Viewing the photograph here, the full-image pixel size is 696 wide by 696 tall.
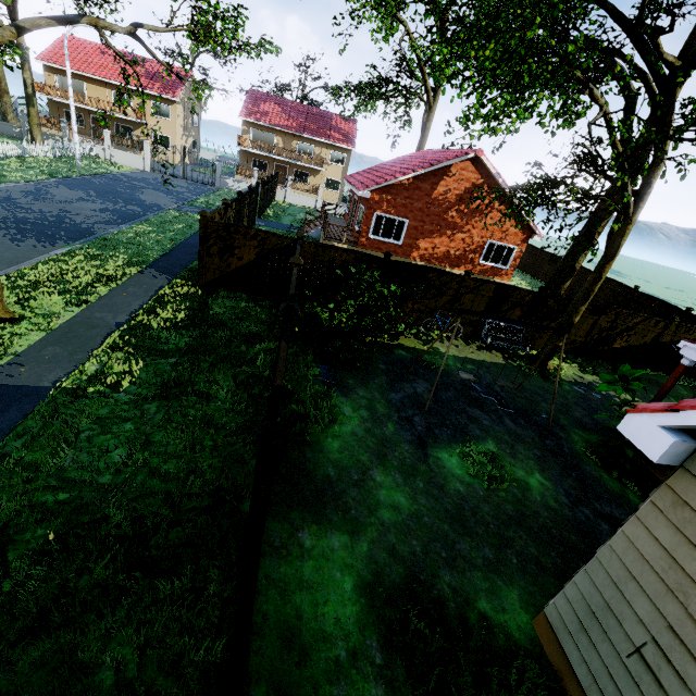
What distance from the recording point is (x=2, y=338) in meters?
7.42

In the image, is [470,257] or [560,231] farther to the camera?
[470,257]

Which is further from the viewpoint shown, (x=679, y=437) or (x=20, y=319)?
(x=20, y=319)

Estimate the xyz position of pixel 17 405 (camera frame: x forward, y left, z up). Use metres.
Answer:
(6.10, 5.78, -1.00)

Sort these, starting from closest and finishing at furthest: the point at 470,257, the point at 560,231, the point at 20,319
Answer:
1. the point at 20,319
2. the point at 560,231
3. the point at 470,257

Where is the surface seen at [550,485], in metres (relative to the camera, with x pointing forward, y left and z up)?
(7.38, -4.30, -2.92)

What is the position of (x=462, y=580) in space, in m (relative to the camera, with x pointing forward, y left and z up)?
(5.07, -1.67, -3.38)

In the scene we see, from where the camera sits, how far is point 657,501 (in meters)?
3.54

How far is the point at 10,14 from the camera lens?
24547 mm

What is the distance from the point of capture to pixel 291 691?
3576 mm

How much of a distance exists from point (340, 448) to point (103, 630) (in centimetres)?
404

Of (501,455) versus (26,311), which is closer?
(501,455)

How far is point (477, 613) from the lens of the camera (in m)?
4.71

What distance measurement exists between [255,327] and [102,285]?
498 cm

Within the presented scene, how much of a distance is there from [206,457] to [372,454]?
119 inches

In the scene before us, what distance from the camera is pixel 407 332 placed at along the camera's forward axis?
1152 centimetres

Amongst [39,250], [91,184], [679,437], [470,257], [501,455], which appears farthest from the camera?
[91,184]

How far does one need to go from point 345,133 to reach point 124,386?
4487 cm

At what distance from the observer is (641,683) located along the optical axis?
3422 mm

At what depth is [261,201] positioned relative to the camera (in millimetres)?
24266

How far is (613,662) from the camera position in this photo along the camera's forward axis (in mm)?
3697

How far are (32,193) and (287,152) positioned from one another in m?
27.4

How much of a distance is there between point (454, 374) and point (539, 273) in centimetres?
2352
